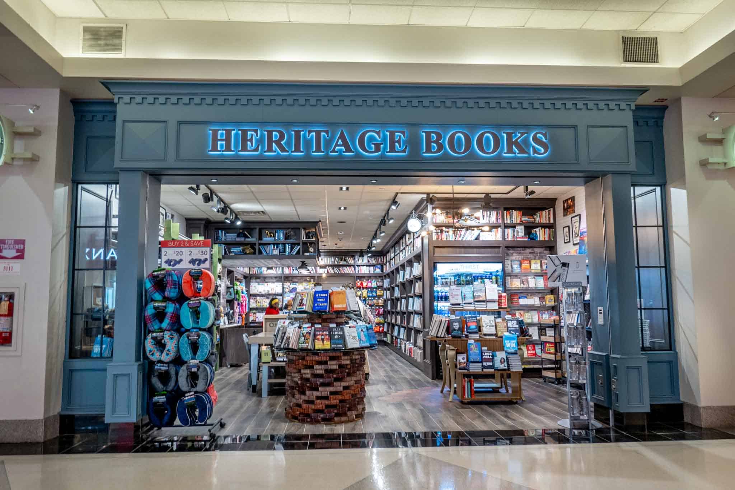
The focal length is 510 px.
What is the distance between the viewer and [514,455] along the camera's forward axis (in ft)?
14.7

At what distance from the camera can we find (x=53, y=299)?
207 inches

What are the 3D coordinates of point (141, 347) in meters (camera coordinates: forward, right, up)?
(5.24, -2.32, -1.05)

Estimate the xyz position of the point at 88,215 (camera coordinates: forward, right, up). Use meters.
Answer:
(5.69, -3.11, 0.33)

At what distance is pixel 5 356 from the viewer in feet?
16.7

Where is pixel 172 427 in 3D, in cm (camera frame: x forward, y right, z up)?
(528, -202, -188)

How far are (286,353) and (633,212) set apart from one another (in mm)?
4442

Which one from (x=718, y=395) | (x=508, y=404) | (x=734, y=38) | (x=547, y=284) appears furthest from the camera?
(x=547, y=284)

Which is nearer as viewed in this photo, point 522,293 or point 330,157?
point 330,157

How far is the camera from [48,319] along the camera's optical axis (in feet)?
16.9

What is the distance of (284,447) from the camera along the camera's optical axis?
15.7 ft

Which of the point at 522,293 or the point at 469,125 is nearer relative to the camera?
the point at 469,125

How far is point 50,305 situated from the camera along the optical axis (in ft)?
17.1

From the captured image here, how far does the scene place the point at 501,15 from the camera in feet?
17.5

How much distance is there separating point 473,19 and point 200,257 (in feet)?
12.7

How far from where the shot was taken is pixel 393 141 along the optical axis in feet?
18.0

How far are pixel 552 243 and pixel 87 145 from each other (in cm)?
794

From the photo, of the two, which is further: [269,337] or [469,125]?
[269,337]

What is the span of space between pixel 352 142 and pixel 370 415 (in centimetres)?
321

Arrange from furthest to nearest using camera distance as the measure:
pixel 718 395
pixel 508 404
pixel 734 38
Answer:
pixel 508 404
pixel 718 395
pixel 734 38

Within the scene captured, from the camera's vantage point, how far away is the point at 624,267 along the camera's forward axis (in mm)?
5484

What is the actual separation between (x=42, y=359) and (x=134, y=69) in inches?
120

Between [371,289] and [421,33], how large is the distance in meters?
13.3
